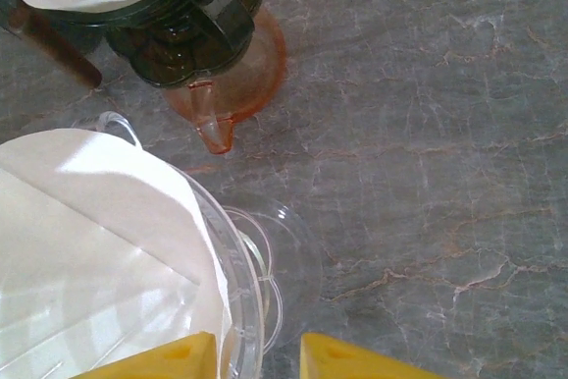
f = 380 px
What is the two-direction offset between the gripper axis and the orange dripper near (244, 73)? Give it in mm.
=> 11 millimeters left, 35 millimeters up
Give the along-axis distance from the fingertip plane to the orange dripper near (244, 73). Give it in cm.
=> 25 centimeters
